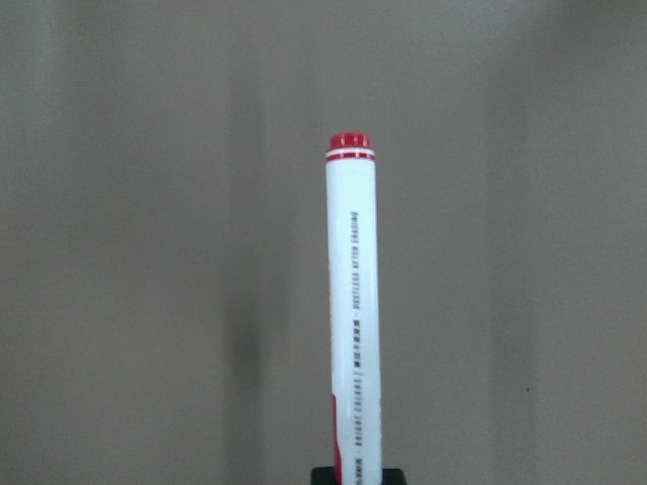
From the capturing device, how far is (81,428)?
223 millimetres

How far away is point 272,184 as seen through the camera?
9.30 inches

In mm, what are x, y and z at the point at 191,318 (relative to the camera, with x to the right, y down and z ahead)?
(-64, 36, 229)

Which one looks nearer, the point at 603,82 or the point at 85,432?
the point at 85,432

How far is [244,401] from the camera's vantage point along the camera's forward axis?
0.227 m

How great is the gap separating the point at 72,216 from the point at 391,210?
0.520 ft

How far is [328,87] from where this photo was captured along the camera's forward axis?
242 mm

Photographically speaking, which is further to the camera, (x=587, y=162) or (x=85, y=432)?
(x=587, y=162)

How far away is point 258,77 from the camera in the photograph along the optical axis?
9.47 inches

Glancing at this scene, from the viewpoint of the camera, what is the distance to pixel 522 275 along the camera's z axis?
23.8 centimetres

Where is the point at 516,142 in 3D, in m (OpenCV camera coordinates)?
(0.100, -0.053, 0.243)

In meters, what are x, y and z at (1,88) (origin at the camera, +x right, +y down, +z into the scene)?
(-0.162, -0.079, 0.234)

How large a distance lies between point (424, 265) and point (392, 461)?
97 millimetres

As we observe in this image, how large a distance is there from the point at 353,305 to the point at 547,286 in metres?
0.155

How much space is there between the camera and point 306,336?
0.231 metres

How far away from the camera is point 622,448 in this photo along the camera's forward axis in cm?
23.2

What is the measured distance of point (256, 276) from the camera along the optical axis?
23.2 centimetres

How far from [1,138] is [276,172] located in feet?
0.451

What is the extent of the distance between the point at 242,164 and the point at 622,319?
0.684 ft

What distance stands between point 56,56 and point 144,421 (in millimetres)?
188
